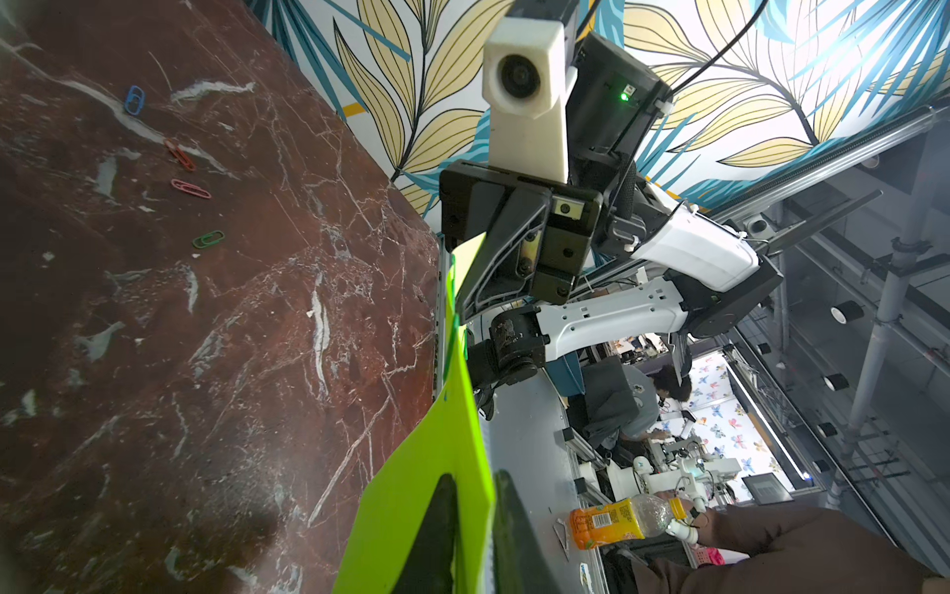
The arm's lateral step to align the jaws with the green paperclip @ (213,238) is 8.6 inches to the left.
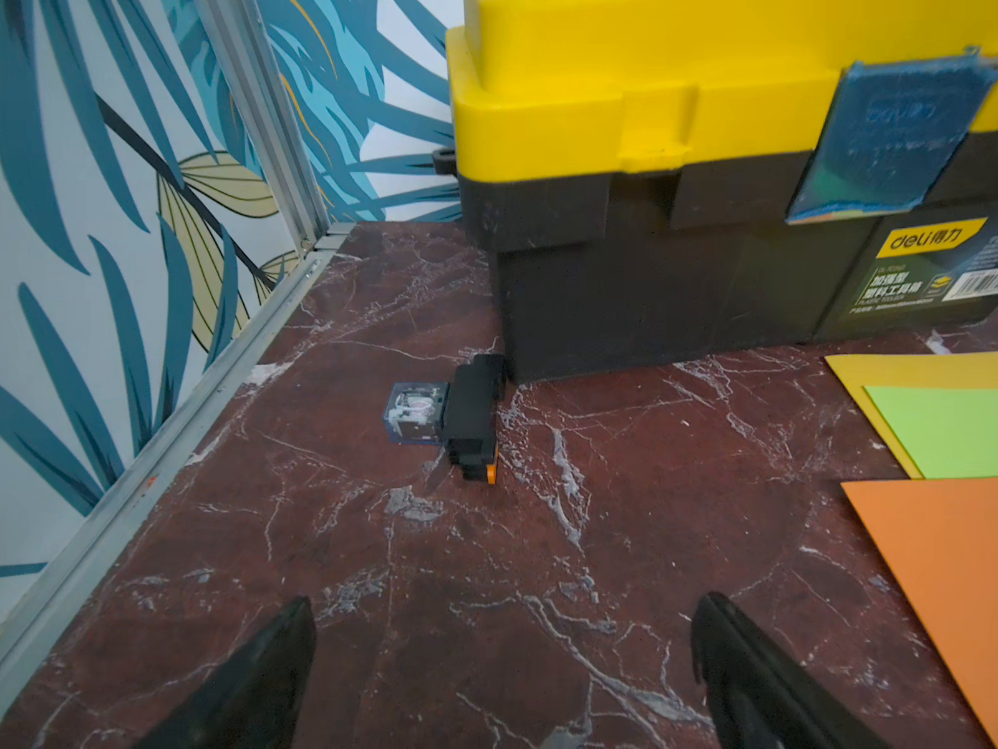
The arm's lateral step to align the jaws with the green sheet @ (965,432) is 10.0 inches to the right.
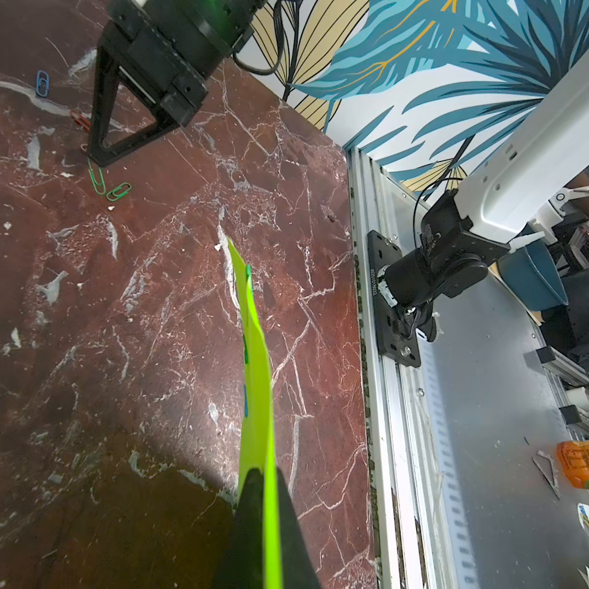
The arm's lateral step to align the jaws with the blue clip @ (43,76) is 7.9 inches to the left.
